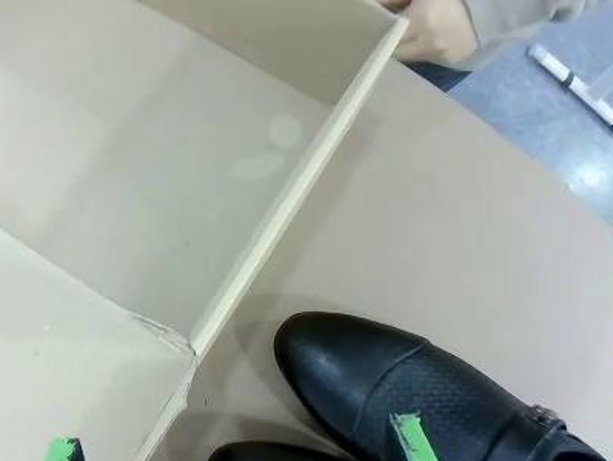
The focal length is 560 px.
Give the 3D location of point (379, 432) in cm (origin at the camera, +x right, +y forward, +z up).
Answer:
(4.3, 30.0, -11.3)

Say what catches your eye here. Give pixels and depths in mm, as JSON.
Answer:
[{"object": "shoes", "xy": [364, 370], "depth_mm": 313}, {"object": "empty box", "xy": [294, 178], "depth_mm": 261}, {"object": "bench", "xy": [487, 232], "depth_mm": 406}]

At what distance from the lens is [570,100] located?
5.383ft

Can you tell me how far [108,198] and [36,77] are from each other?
0.371 feet

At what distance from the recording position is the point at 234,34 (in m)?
0.380

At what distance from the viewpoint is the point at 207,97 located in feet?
1.270

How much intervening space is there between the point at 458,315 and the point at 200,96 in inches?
9.38

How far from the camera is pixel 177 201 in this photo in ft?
1.186

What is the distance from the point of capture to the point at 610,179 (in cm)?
159.0

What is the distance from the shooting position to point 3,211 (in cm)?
33.4

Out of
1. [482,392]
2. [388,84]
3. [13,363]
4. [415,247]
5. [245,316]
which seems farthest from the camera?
[388,84]

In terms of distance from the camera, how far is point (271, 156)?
0.384m

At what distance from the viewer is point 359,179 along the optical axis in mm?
395

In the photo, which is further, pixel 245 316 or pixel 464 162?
pixel 464 162

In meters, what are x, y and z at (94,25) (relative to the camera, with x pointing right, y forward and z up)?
(-0.157, 0.386, 0.159)

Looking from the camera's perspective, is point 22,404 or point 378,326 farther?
point 378,326

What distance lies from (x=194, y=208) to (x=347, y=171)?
11.0 centimetres

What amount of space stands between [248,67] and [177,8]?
6.9 cm
